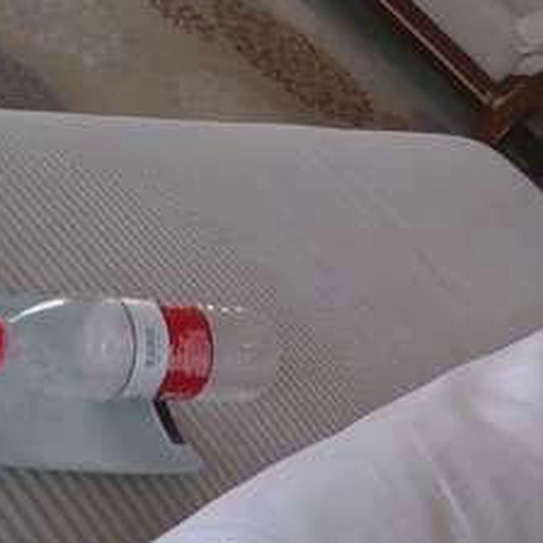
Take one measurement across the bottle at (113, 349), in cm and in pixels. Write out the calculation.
True size ≈ 5.9 cm
Edges: (113, 299), (113, 398)
Apparent size = 398 − 299 = 99 px
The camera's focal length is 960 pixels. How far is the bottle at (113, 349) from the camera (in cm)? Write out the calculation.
Distance = focal length × true size ÷ apparent size = 960 × 5.9 ÷ 99 = 57.2 cm
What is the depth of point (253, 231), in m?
0.895
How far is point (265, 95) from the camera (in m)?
2.465
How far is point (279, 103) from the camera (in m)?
2.484
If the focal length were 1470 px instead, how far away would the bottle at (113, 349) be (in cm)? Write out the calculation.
Distance = focal length × true size ÷ apparent size = 1470 × 5.9 ÷ 99 = 87.6 cm
